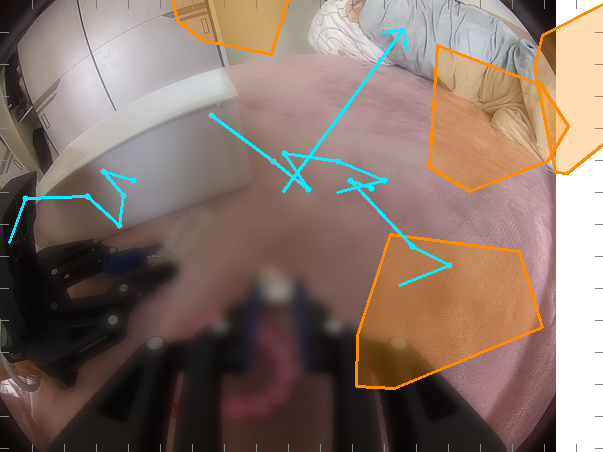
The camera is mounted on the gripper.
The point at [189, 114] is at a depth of 12.8 cm.
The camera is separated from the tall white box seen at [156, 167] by 15.4 cm.
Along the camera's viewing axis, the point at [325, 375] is 8.9 cm out.
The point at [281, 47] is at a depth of 180.7 cm.
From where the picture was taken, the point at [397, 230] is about 14.3 cm away.
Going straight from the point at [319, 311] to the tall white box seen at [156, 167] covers 16.4 cm.
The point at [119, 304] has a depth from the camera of 10.6 cm.
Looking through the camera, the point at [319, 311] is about 9.4 cm away.
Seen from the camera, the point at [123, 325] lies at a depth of 9.7 cm.
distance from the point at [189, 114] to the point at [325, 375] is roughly 18.5 cm
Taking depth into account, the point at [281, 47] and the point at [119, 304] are 277.6 cm apart.
